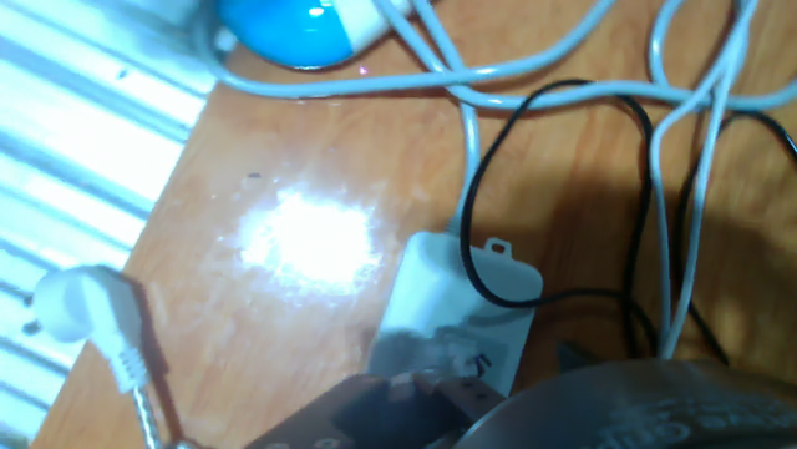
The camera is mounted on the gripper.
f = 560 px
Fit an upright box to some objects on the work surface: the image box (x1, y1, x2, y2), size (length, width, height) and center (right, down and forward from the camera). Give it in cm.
1. white power plug: [32, 266, 148, 393]; [6.4, 3.7, 3.5]; [-14.3, 5.0, 27.9] cm

